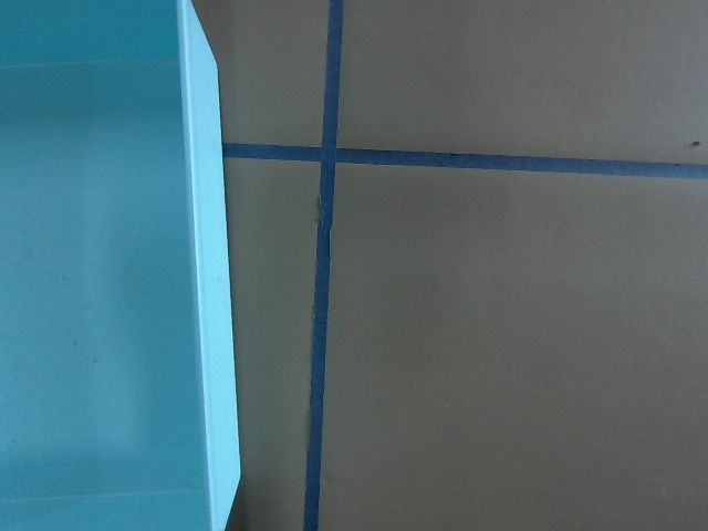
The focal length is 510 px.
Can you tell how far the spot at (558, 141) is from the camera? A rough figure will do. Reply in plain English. Seen from the camera, the spot at (558, 141) lies at a depth of 14 inches.
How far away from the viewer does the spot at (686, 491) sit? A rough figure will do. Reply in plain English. The distance from the camera to the spot at (686, 491) is 14 inches.
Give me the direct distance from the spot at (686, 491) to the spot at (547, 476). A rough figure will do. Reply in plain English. The segment joining the spot at (686, 491) and the spot at (547, 476) has a length of 4 inches.
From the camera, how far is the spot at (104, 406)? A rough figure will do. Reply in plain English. Looking through the camera, the spot at (104, 406) is about 14 inches away.
